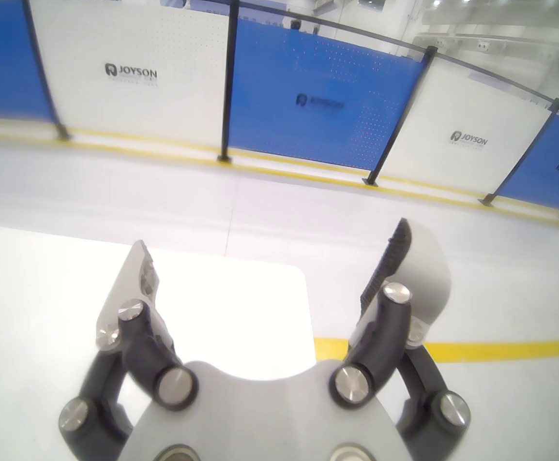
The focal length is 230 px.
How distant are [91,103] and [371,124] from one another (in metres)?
2.33

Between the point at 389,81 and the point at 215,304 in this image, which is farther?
the point at 389,81

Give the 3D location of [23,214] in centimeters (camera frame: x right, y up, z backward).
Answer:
(-149.4, 9.5, -121.3)

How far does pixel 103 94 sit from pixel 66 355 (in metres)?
2.19

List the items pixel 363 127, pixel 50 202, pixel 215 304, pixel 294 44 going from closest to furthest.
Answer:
1. pixel 215 304
2. pixel 50 202
3. pixel 294 44
4. pixel 363 127

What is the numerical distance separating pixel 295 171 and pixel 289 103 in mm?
553

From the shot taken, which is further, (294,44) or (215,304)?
(294,44)

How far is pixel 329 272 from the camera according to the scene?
1350 mm

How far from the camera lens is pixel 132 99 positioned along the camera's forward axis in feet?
5.71

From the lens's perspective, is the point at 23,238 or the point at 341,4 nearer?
the point at 23,238

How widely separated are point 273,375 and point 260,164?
6.254 ft

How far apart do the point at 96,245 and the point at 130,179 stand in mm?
1421

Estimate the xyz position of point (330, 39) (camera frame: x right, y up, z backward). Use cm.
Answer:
(35.4, 133.4, -155.7)

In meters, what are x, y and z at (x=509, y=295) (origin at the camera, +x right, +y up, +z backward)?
(1.527, -0.434, -1.500)

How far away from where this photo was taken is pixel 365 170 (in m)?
2.26

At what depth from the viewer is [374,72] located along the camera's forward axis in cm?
169.8

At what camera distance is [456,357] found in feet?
3.65

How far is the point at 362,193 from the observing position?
204.5 centimetres

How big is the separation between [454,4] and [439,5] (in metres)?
0.12

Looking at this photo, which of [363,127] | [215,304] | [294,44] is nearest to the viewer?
[215,304]

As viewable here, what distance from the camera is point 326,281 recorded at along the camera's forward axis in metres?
1.29

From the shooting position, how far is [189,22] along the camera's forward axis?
4.736 feet

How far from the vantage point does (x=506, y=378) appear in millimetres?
1080
